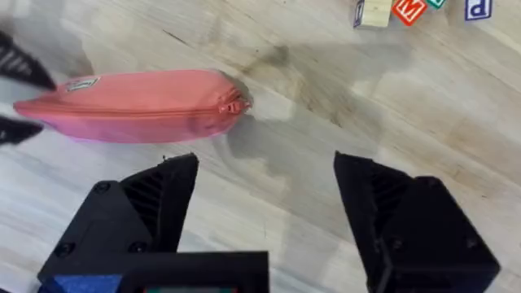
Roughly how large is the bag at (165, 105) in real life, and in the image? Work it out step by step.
True span ≈ 22.9 cm
Endpoints: (20, 113), (247, 102)
Apparent span = √((247 - 20)² + (113 - 102)²) = 227 px
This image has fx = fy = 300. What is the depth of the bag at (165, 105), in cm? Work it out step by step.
Distance = focal length × true span / apparent span = 300 × 22.9 / 227 = 30.3 cm
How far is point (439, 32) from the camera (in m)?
0.360
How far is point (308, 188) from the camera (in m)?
0.406
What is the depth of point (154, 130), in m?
0.314
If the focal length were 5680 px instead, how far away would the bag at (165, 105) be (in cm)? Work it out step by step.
Distance = focal length × true span / apparent span = 5680 × 22.9 / 227 = 573.0 cm
